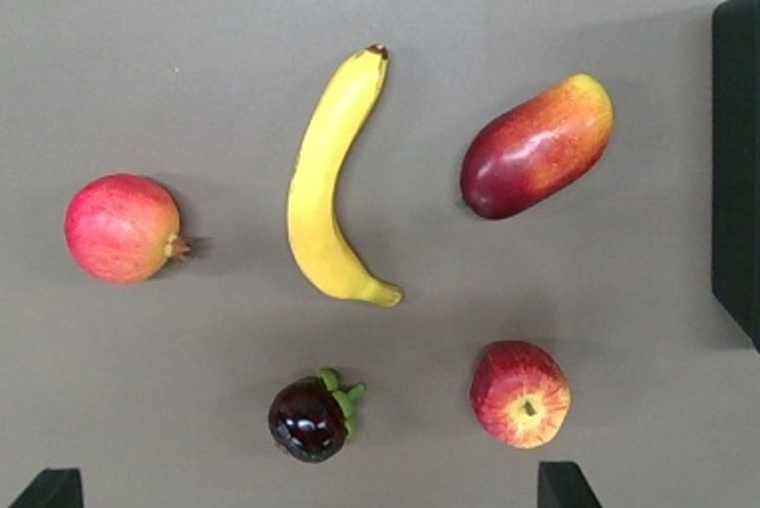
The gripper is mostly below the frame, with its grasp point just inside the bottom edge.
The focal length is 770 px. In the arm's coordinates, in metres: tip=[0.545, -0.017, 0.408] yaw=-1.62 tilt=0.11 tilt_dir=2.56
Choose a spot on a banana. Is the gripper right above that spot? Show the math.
Banana: pixel (325, 254)
Where the gripper would land: (382, 172)
Gap right in the picture ≈ -0.040 m
Gap up in the picture ≈ -0.053 m
Picture right, in the arm's axes = (cos(yaw), sin(yaw)) = (cos(-1.62), sin(-1.62)) = (-0.049, -0.999)
Picture up, in the arm's axes = (-sin(yaw), cos(yaw)) = (0.999, -0.049)
Move = gap right * picture right + gap up * picture up = -0.040 * (-0.049, -0.999) + (-0.053) * (0.999, -0.049) = (-0.051, 0.043) m
Goal = tip + move = (0.545, -0.017) + (-0.051, 0.043) = (0.494, 0.026) m
Length of the move = sqrt((-0.051)^2 + 0.043^2) = 0.067 m
Lined up (within 0.02 m)? 0.067 >= 0.02, so no
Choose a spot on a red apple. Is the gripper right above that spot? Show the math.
Red apple: pixel (520, 391)
Where the gripper would land: (382, 172)
Gap right in the picture ≈ 0.096 m
Gap up in the picture ≈ -0.145 m
Picture right, in the arm's axes = (cos(yaw), sin(yaw)) = (cos(-1.62), sin(-1.62)) = (-0.049, -0.999)
Picture up, in the arm's axes = (-sin(yaw), cos(yaw)) = (0.999, -0.049)
Move = gap right * picture right + gap up * picture up = 0.096 * (-0.049, -0.999) + (-0.145) * (0.999, -0.049) = (-0.150, -0.089) m
Goal = tip + move = (0.545, -0.017) + (-0.150, -0.089) = (0.395, -0.106) m
Length of the move = sqrt((-0.150)^2 + (-0.089)^2) = 0.174 m
Lined up (within 0.02 m)? 0.174 >= 0.02, so no
